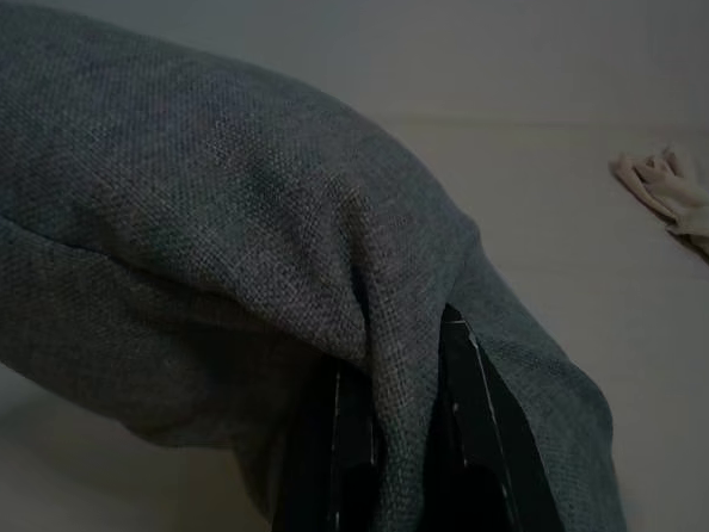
Need depth of the spot at pixel (x=517, y=365) from the camera. Use cm.
Answer: 11.7
In this picture, how far from the camera is the pillow at pixel (x=216, y=216)? Use cm.
Answer: 8.0
For this image, is the spot at pixel (x=463, y=342) less than 20 cm away from the camera?
Answer: yes
How much farther into the scene does the spot at pixel (x=554, y=75) lie than the spot at pixel (x=240, y=285)? Use cm.
Answer: 76.6
Find the distance between the spot at pixel (x=316, y=180) and the camera. Use cm.
Answer: 8.3
What's the spatial distance between the spot at pixel (x=316, y=180) and the pillow at pixel (x=216, y=216)? Use cm.
Answer: 1.8
How much distance separates the camera from the spot at pixel (x=550, y=435)? Use cm.
Answer: 10.1
